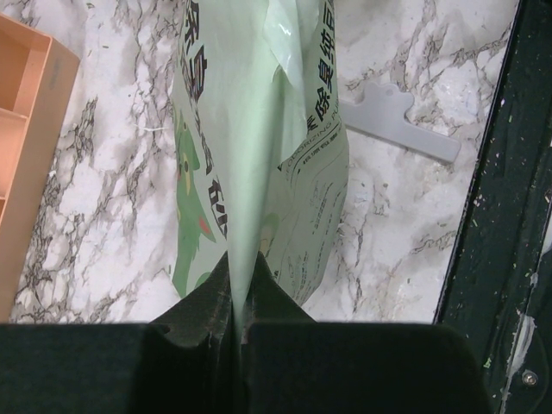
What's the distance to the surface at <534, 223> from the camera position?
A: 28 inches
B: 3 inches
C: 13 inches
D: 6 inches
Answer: C
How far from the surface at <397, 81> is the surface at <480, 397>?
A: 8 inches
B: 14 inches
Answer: B
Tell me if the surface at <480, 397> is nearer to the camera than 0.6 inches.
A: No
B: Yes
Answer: A
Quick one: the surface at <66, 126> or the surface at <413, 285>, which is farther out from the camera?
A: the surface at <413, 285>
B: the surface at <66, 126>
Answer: B
